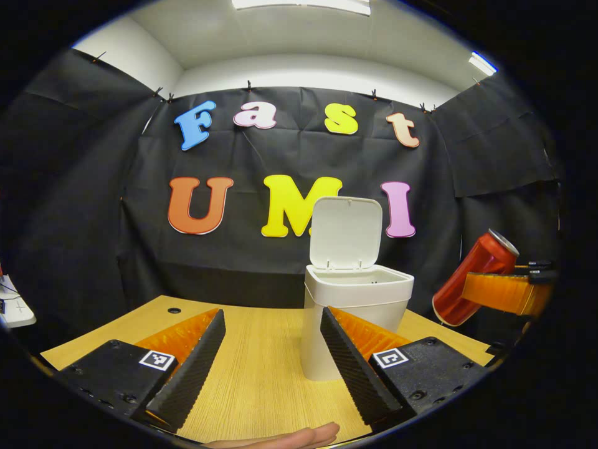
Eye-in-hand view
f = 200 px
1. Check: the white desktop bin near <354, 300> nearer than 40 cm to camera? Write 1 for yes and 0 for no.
1
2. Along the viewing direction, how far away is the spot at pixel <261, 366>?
Approx. 34.8 cm.
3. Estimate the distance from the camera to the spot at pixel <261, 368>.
Approx. 34.0 cm.
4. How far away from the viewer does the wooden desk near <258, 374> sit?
Approx. 31.4 cm.
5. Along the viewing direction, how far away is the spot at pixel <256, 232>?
Approx. 79.1 cm.
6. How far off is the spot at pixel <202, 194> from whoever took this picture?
Approx. 77.3 cm.
